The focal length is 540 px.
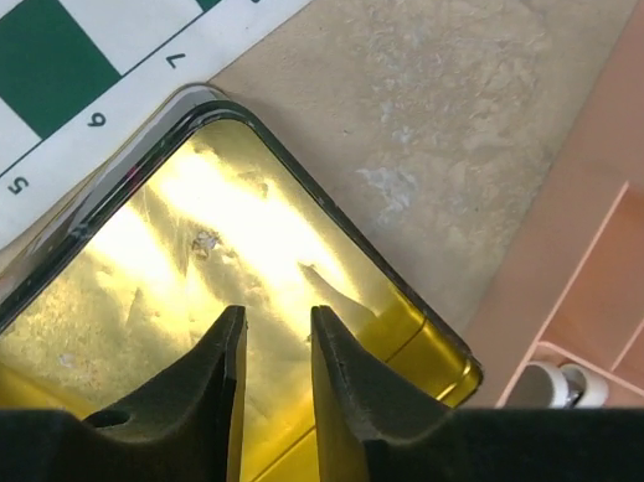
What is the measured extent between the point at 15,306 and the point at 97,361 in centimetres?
7.5

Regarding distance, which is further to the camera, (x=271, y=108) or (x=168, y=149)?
(x=271, y=108)

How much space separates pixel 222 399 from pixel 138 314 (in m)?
0.142

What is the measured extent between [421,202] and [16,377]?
19.5cm

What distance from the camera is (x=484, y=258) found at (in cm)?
28.5

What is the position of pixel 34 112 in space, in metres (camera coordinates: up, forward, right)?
(0.045, 0.183, -0.101)

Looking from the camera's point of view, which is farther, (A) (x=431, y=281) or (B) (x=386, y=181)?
(A) (x=431, y=281)

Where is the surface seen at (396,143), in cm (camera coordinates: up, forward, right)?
(4.3, 24.0, 3.2)

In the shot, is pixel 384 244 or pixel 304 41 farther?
pixel 384 244

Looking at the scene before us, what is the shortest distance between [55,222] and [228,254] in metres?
0.070

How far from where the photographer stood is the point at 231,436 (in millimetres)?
109

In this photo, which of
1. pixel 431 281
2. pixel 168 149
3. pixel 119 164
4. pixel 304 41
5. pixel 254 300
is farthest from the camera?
pixel 431 281

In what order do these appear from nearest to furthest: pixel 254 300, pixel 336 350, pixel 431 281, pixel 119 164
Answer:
pixel 336 350, pixel 119 164, pixel 254 300, pixel 431 281

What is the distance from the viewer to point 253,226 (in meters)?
0.228

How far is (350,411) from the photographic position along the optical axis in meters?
0.076

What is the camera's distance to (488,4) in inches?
9.03

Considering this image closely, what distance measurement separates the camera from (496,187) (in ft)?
0.883

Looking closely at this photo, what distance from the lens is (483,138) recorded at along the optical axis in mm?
255

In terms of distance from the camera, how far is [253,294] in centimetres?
24.2

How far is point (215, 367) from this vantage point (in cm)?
9.5

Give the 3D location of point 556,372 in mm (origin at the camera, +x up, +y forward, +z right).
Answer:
(-65, 271, 115)

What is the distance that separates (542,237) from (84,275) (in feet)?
0.695
